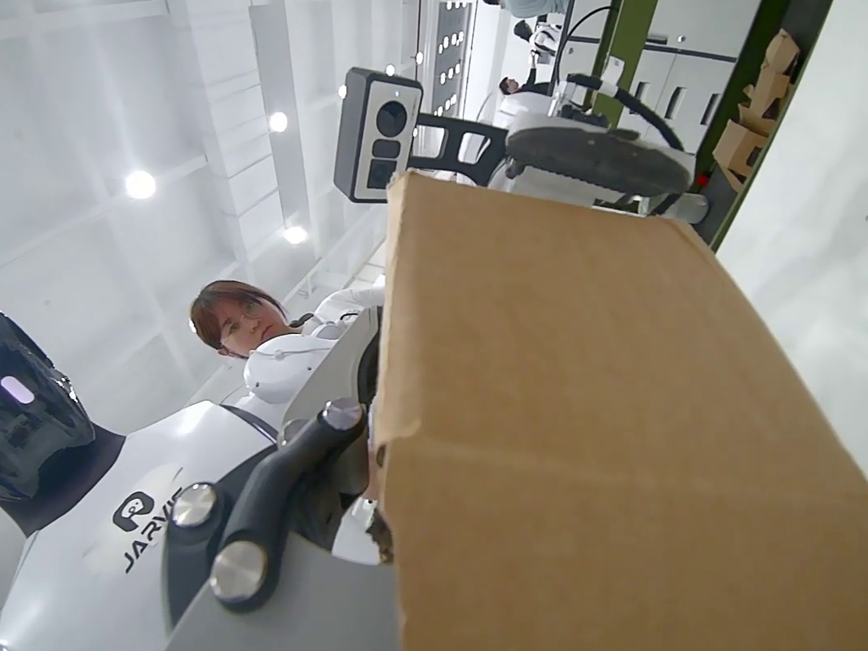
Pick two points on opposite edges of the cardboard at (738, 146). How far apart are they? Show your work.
Actual span: about 7.5 cm
Edge pixels: (728, 170), (747, 129)
Span in pixels = sqrt((747 - 728)^2 + (170 - 129)^2) = 45 px
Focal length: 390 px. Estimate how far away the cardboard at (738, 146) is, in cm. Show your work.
Distance = focal length * actual span / span in pixels = 390 * 7.5 / 45 = 65.0 cm
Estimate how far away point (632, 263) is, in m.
0.092
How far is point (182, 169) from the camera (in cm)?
389.1
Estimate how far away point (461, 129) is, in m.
0.245
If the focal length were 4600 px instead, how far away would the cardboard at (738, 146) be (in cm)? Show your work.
Distance = focal length * actual span / span in pixels = 4600 * 7.5 / 45 = 766.7 cm
